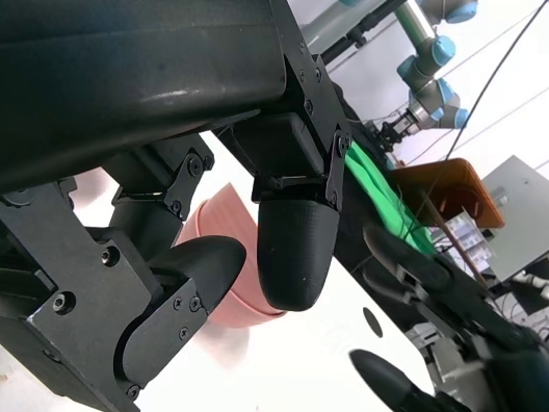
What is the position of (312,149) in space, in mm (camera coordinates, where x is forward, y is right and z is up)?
(130, 12, 18)

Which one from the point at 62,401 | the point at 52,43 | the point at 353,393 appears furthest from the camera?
the point at 353,393

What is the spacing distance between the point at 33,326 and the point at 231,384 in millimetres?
267

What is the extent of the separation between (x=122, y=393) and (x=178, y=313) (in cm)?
2.2

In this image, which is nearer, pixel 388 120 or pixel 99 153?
pixel 99 153

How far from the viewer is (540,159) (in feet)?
7.275

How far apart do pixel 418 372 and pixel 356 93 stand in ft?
5.056

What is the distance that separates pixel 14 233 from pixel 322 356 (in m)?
0.440

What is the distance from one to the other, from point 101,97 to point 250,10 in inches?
1.66

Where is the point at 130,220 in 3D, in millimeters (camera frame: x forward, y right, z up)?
(138, -47, -5)

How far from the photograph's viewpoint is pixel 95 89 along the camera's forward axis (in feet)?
0.206

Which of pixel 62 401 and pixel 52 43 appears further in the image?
pixel 62 401

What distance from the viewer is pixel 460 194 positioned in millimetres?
1141

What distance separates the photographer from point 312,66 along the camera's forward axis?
0.410 ft

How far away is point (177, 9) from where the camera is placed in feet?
0.241

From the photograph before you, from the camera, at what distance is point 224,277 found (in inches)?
5.06

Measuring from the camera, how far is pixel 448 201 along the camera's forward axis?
46.04 inches

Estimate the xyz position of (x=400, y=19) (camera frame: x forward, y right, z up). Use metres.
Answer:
(1.244, 0.389, 0.576)

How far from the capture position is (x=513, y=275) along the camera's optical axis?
136.9cm

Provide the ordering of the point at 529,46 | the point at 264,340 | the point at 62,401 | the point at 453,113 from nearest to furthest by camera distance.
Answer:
the point at 62,401 → the point at 264,340 → the point at 453,113 → the point at 529,46

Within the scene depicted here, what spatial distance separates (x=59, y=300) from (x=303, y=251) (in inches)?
2.83

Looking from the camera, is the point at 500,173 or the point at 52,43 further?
the point at 500,173

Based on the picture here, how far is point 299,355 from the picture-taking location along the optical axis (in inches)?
16.83
